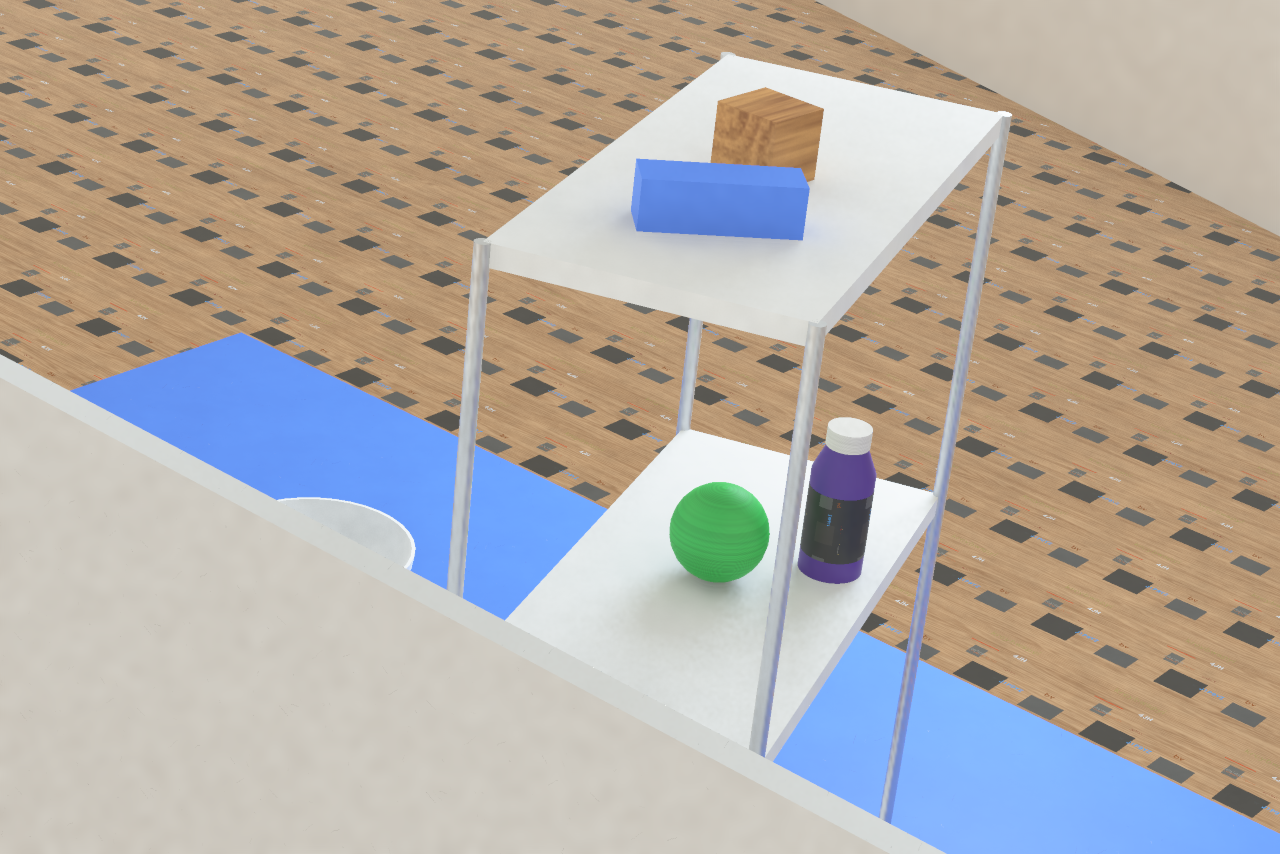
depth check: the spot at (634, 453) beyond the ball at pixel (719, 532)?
Yes
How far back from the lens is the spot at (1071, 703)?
3.94 m
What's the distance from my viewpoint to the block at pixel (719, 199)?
1.51 m
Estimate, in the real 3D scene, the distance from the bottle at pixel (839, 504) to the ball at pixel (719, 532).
0.09 m
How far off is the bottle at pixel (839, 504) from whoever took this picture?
1.74 m
